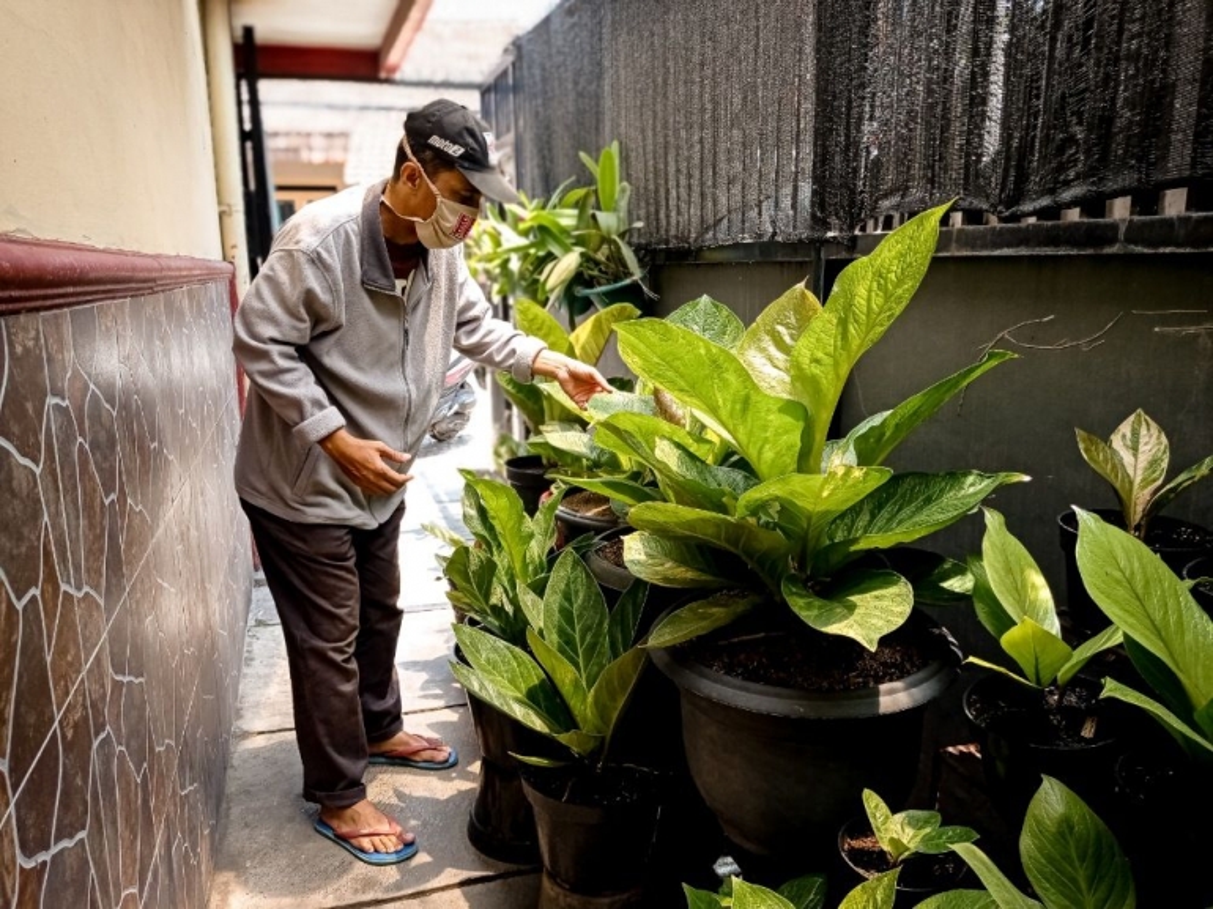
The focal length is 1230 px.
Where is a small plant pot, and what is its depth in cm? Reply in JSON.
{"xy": [1043, 741], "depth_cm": 177.6}
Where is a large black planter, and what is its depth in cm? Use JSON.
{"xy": [804, 749], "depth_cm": 185.0}
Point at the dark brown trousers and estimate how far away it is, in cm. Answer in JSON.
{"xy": [336, 643], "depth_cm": 271.7}
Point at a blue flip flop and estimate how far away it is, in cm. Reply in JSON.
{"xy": [359, 853], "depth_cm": 272.1}
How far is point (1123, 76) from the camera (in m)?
2.034
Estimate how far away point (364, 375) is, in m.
2.657
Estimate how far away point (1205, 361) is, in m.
2.077
